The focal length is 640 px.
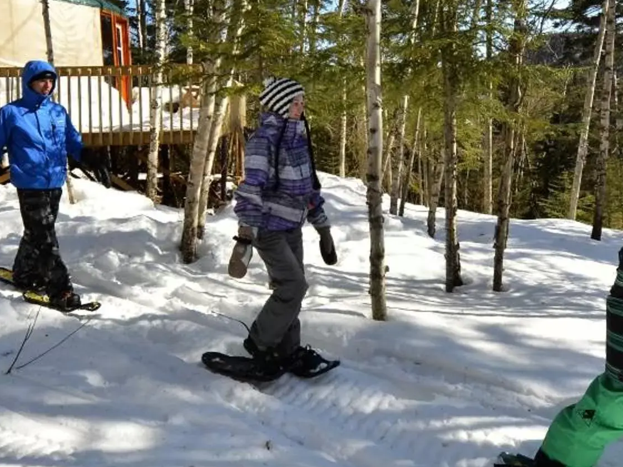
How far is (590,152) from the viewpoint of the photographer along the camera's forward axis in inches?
888

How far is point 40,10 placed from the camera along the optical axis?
1280cm

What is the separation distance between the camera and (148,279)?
223 inches

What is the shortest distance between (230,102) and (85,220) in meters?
2.11

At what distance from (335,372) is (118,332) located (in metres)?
1.52

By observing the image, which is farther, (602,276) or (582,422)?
(602,276)

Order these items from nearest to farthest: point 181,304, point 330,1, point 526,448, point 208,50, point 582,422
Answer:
point 582,422 → point 526,448 → point 181,304 → point 208,50 → point 330,1

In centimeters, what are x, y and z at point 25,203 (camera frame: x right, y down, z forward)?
(-216, -26, 480)

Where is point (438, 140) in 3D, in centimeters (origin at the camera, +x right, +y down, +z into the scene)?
(256, -199, 1296)

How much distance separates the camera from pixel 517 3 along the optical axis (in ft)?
21.2

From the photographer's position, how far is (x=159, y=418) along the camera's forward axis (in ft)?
11.3

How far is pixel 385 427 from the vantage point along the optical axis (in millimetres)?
3599

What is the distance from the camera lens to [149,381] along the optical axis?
3.82 metres

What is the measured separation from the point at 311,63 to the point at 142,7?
45.0 ft

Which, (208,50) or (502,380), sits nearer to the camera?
(502,380)

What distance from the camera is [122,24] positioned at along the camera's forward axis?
16.6 metres

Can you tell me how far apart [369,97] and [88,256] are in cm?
301

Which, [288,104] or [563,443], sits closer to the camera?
[563,443]

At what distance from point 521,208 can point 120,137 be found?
746 inches

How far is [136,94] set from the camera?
11.9 meters

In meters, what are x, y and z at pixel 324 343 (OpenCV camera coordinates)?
(0.08, 0.73, 4.68)

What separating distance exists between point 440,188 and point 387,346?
25.0 feet

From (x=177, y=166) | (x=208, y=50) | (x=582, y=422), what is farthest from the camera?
(x=177, y=166)
